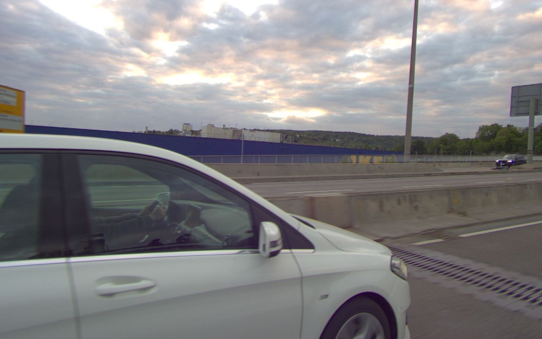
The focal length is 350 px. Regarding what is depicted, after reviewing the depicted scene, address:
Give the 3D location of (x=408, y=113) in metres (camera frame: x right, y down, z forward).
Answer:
(18.39, -7.35, 47.13)

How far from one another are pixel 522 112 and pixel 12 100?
45.0m

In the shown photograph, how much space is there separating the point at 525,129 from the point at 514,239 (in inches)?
1415

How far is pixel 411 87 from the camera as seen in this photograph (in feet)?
154

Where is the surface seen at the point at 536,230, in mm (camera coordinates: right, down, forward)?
(5716, 1249, 7748)

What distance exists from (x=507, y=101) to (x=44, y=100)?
42.4 m

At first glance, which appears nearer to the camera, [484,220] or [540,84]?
[484,220]

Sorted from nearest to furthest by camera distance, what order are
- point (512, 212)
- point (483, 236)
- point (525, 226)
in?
point (483, 236)
point (525, 226)
point (512, 212)

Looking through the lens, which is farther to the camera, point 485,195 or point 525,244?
point 485,195

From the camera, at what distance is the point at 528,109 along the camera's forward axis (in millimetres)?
35443

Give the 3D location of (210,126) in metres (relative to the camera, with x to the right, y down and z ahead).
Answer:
(-12.69, -8.83, 72.13)

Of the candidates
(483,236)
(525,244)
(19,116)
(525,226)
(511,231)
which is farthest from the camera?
(19,116)

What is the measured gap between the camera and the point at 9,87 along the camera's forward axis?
73.3 ft

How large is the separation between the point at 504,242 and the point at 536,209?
4.92 m

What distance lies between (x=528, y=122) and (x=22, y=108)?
4435 centimetres

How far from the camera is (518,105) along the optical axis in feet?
119

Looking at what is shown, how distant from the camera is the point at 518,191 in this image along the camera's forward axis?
11.1m

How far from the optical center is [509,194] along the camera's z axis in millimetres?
10790

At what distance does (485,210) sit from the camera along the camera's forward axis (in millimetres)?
9593

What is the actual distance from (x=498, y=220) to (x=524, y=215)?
4.72 feet

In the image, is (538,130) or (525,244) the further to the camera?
(538,130)

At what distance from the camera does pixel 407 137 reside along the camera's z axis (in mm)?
47296

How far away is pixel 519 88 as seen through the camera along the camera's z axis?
3635 centimetres
